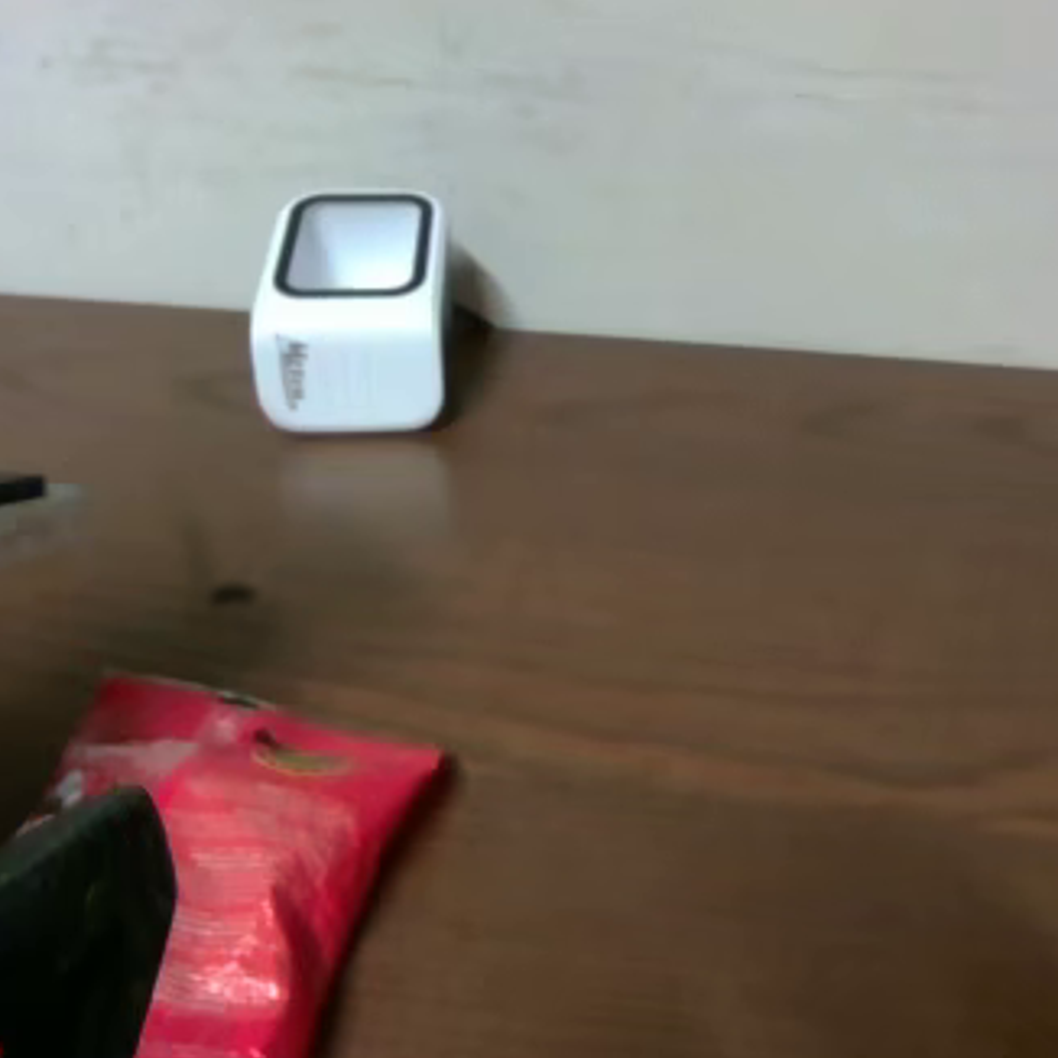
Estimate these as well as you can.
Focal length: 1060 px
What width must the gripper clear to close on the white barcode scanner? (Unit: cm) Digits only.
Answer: 8.6
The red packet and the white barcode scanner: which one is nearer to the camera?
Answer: red packet
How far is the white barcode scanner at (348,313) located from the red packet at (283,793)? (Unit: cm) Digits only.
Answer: 26.6
